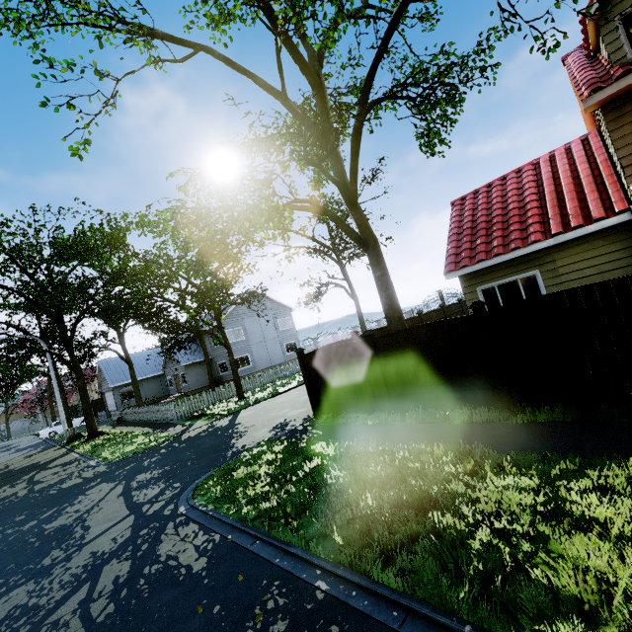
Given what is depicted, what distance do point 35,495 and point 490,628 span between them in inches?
572

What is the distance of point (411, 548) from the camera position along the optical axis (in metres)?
3.61

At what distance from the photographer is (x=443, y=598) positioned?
287cm

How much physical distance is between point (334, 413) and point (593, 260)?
29.7 ft

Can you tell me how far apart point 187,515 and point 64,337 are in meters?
21.8

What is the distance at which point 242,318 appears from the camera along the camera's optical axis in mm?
34844

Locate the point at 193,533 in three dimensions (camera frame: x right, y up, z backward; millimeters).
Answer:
(-2081, -3685, -5348)

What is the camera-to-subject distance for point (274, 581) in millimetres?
3740

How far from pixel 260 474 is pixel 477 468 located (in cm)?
435

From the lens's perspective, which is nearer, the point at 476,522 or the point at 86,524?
the point at 476,522

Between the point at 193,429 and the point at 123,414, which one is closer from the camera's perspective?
the point at 193,429

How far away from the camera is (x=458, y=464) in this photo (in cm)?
499

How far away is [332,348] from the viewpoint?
9.38 m

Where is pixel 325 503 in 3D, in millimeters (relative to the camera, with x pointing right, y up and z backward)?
(144, -2882, -4867)

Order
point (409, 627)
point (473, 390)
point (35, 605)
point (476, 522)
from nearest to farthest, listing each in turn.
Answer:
point (409, 627) → point (476, 522) → point (35, 605) → point (473, 390)

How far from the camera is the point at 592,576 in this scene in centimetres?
264

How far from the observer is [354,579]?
3383 mm

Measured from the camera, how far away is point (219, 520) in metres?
5.52

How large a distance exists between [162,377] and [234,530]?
38536 mm

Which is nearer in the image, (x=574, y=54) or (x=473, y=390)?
(x=473, y=390)

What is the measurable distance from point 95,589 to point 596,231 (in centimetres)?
1396

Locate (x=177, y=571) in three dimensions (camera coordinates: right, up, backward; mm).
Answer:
(-1948, -3585, -4438)

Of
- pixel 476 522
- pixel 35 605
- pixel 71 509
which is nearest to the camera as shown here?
pixel 476 522
